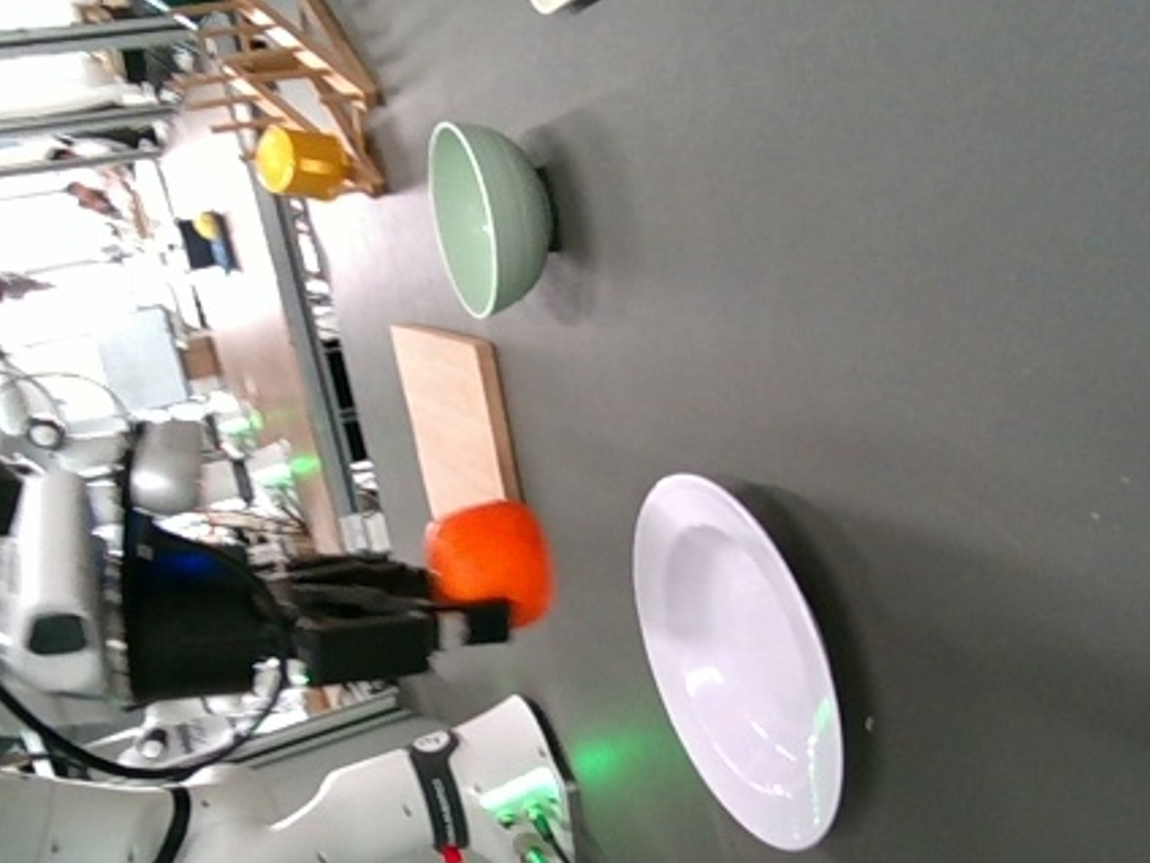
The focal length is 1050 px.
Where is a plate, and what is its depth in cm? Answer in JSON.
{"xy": [728, 622], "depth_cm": 62.8}
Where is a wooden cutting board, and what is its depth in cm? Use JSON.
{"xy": [448, 373], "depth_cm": 104.4}
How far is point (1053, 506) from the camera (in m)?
0.380
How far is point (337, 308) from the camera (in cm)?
155.9
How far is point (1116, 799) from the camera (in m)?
0.391
